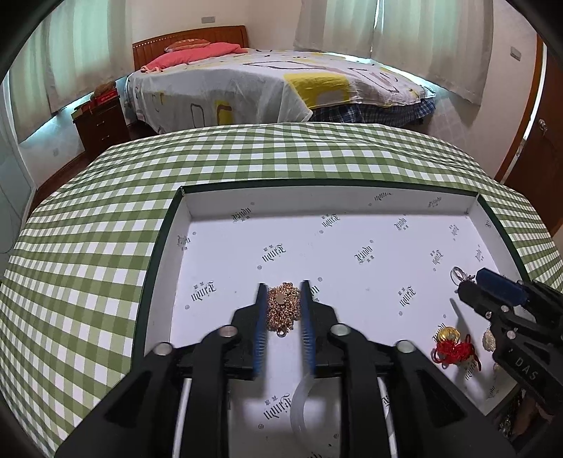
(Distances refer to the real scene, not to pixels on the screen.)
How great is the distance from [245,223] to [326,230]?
0.068 m

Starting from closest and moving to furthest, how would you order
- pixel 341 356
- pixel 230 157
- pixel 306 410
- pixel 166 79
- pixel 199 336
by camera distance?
pixel 341 356 < pixel 306 410 < pixel 199 336 < pixel 230 157 < pixel 166 79

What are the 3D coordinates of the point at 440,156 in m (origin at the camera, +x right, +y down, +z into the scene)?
(0.338, -0.170, 0.353)

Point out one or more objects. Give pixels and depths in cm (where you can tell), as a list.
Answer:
- bed (264, 81): 38.1 cm
- dark wooden nightstand (99, 123)
- wooden door (542, 147)
- red-cord charm (452, 347)
- clear bangle (309, 405)
- shallow white box (328, 200): 18.2 cm

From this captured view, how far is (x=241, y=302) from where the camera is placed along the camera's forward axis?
137 millimetres

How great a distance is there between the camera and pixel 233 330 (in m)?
0.072

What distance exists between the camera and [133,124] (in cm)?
151.4

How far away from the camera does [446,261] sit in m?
0.161

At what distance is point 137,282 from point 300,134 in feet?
1.008

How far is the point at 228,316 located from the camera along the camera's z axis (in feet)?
0.429

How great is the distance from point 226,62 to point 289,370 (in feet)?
3.060

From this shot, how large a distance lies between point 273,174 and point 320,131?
0.175m

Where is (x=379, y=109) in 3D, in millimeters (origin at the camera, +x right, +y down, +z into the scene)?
(349, -459, 634)

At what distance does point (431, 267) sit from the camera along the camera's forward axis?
157mm

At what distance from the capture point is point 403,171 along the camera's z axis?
9.62 inches

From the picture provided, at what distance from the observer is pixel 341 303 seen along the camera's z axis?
0.456 feet

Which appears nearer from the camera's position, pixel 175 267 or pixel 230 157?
pixel 175 267

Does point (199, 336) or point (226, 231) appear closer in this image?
point (199, 336)
